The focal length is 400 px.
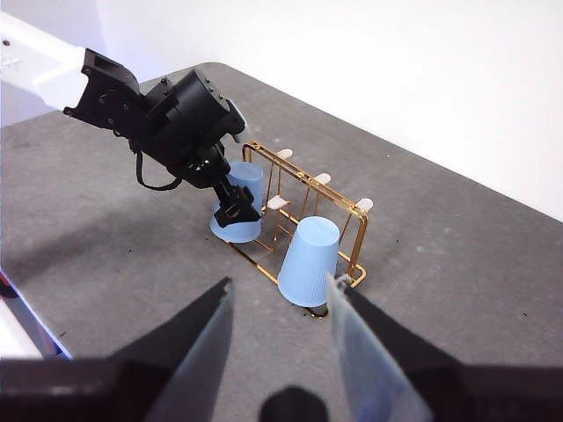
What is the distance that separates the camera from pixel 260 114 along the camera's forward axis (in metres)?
0.977

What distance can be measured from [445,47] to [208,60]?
0.710m

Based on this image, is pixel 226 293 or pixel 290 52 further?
pixel 290 52

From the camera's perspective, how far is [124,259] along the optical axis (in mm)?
623

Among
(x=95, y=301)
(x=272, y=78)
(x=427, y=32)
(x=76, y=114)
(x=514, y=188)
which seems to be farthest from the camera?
(x=272, y=78)

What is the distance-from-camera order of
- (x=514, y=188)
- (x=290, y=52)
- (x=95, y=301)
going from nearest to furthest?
(x=95, y=301), (x=514, y=188), (x=290, y=52)

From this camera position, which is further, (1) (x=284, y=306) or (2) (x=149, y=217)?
(2) (x=149, y=217)

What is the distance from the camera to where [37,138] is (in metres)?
0.824

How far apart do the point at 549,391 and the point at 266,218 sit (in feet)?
2.200

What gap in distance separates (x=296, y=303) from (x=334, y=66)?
61.9 cm

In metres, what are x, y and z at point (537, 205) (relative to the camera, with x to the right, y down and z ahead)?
(0.501, -0.009, 0.804)

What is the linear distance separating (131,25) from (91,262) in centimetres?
102.4

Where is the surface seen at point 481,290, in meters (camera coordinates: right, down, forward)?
(0.311, 0.130, 0.643)

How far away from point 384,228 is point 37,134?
2.415ft

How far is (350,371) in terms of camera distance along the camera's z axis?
107 millimetres

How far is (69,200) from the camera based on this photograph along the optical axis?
2.307 feet

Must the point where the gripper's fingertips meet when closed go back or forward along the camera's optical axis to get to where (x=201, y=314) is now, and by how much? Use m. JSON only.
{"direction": "back", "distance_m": 0.035}

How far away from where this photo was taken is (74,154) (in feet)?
2.616

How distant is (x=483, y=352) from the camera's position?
562 mm

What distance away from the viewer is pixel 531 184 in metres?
0.790

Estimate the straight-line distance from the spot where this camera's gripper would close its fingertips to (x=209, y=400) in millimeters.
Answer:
44

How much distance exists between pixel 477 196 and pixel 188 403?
2.768 feet

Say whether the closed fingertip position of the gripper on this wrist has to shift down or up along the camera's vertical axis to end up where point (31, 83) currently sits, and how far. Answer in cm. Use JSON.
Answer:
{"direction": "up", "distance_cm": 14.1}

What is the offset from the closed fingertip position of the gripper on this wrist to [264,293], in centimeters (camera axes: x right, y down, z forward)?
(-3.7, 10.1, 46.9)

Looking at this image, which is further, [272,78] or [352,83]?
[272,78]

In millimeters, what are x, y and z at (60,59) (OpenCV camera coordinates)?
(-205, -135, 357)

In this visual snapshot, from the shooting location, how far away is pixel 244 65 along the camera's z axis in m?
1.113
